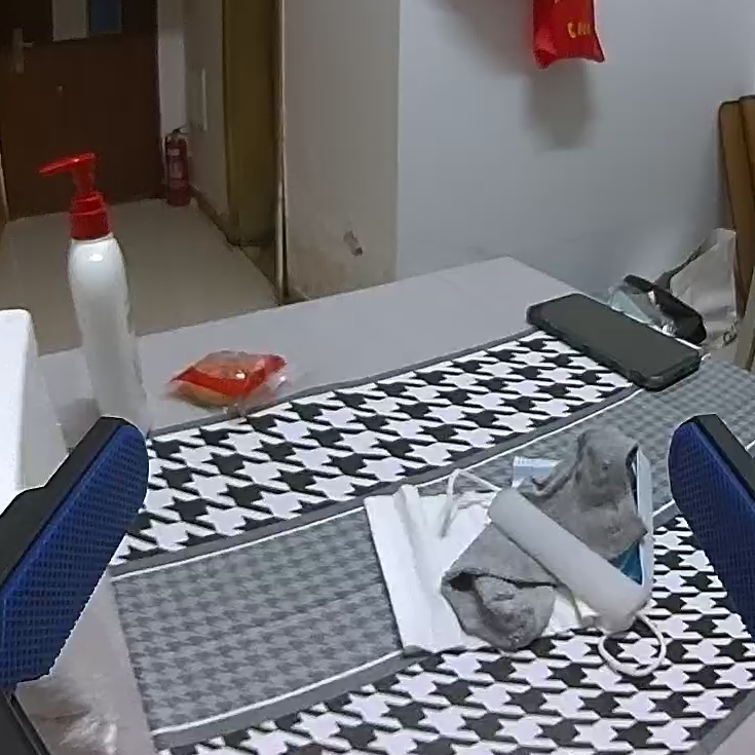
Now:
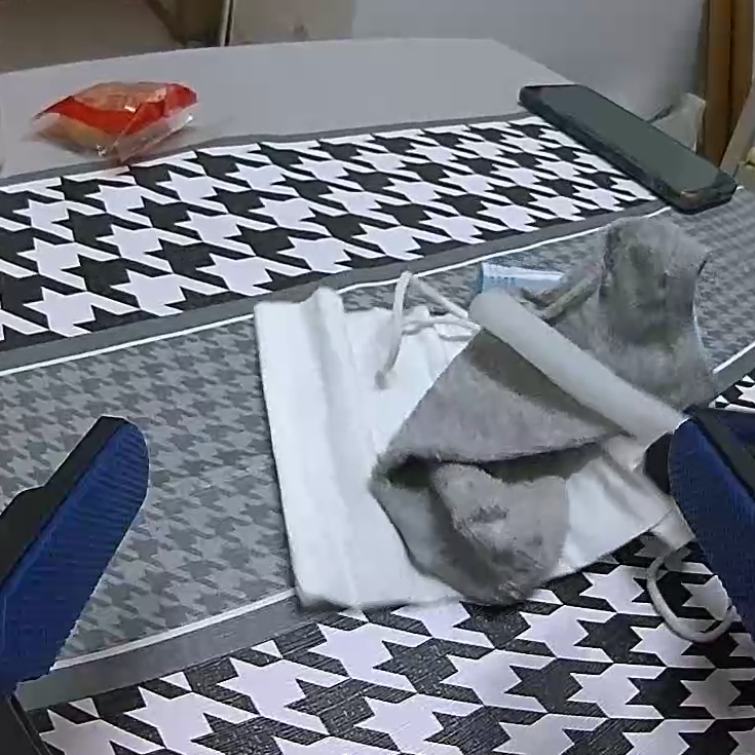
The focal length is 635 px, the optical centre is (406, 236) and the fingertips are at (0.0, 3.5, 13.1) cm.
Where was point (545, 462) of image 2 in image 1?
[532, 578]
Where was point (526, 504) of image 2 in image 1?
[526, 596]
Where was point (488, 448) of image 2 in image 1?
[506, 572]
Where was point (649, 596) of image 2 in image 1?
[597, 651]
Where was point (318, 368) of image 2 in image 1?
[406, 531]
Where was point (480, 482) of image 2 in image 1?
[501, 585]
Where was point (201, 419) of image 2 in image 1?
[341, 569]
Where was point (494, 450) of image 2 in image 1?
[509, 573]
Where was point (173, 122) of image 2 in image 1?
[272, 383]
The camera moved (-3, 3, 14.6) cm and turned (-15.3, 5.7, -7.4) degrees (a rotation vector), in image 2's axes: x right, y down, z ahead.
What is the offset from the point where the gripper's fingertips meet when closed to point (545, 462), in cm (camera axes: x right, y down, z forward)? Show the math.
Match in image 1: (532, 578)
Lens distortion: significant, but it mostly cancels in the depth
With the camera's turn undone = (532, 578) rotated by (15.3, -5.7, 7.4) degrees = (428, 388)
Parallax in x = 428 − 545 = -117 px
Pixels from centre = 428 − 406 = 22 px
Depth = (focal length × move right − pixels from centre × move ahead) ÷ parallax = (635 × (-3) − 22 × 14.6) ÷ (-117) = (-1905 − 321.2) ÷ (-117) = -2226.2 ÷ (-117) = 19.0 cm
Right of the camera ≈ 4.4 cm
Down from the camera ≈ 7.2 cm
From the fingertips = (right, down, depth) − fingertips = (4.4, 7.2, 19.0) − (0.0, 3.5, 13.1) = (4.4, 3.7, 5.9) cm
Would closing now pinch that exact spot? no
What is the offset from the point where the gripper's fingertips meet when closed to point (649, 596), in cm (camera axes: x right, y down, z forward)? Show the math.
Match in image 1: (597, 651)
Lens distortion: significant, but it mostly cancels in the depth
With the camera's turn undone = (597, 651) rotated by (15.3, -5.7, 7.4) degrees = (474, 449)
Parallax in x = 474 − 649 = -175 px
Pixels from centre = 474 − 406 = 68 px
Depth = (focal length × move right − pixels from centre × move ahead) ÷ parallax = (635 × (-3) − 68 × 14.6) ÷ (-175) = (-1905 − 992.8) ÷ (-175) = -2897.8 ÷ (-175) = 16.6 cm
Right of the camera ≈ 7.6 cm
Down from the camera ≈ 11.4 cm
From the fingertips = (right, down, depth) − fingertips = (7.6, 11.4, 16.6) − (0.0, 3.5, 13.1) = (7.6, 7.9, 3.5) cm
Would closing now pinch that exact spot? no
